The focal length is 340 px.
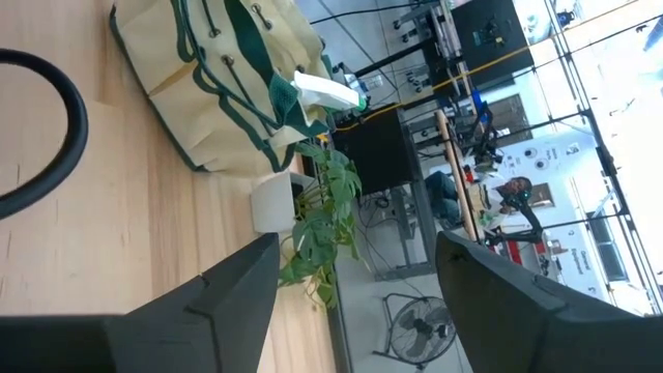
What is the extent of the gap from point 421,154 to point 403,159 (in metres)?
0.401

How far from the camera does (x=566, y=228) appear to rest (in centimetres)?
324.7

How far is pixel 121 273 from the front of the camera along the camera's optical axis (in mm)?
263

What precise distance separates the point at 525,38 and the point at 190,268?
266.3 cm

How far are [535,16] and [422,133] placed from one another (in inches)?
75.57

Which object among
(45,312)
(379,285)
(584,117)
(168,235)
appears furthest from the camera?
(584,117)

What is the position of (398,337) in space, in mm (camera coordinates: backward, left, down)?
(-2489, -523, 1108)

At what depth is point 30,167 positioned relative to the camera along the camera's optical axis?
8.99 inches

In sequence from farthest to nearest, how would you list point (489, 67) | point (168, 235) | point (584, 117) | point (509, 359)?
point (584, 117), point (489, 67), point (168, 235), point (509, 359)

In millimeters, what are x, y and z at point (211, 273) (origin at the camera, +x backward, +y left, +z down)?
(-74, 26, 19)

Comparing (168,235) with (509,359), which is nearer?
(509,359)

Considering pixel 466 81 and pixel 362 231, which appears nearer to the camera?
pixel 466 81

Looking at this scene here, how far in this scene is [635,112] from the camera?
303.4 centimetres

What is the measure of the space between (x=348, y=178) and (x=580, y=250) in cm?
376.3

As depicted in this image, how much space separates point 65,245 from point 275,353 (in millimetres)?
247

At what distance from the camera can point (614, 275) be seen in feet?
10.197

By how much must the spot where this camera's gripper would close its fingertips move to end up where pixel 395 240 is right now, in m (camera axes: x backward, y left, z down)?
(-3.123, -0.635, 0.487)

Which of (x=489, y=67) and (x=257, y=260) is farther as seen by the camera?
(x=489, y=67)

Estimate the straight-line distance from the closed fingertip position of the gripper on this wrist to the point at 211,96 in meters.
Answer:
0.213

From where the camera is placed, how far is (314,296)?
1.567 feet

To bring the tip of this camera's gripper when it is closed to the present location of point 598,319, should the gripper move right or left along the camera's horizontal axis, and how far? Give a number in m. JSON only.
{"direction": "right", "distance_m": 0.032}

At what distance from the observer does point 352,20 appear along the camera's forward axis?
12.656 feet

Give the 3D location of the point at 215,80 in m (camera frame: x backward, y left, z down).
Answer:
(-0.251, 0.084, -0.081)

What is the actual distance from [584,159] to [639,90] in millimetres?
730

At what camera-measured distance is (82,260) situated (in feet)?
0.790

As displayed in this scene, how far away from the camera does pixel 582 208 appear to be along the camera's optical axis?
318.8cm

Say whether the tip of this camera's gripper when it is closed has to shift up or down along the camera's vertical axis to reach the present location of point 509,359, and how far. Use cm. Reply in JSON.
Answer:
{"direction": "down", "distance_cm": 1.8}
